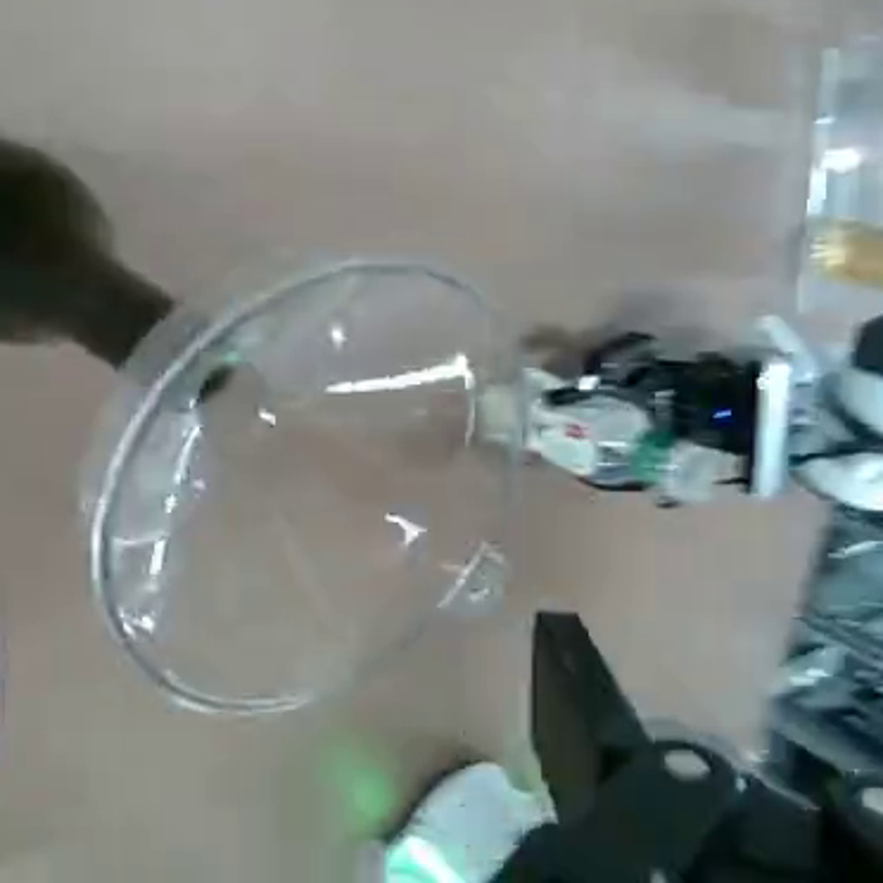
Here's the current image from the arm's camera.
Input: In the eye-in-hand camera, how far vertically is the funnel @ 288,483 from the gripper's approach line?
Output: 0.7 centimeters up
Input: Would the funnel @ 288,483 remain out ahead of the end effector after it moves 9.5 centimeters forward?
[A] No
[B] Yes
Output: A
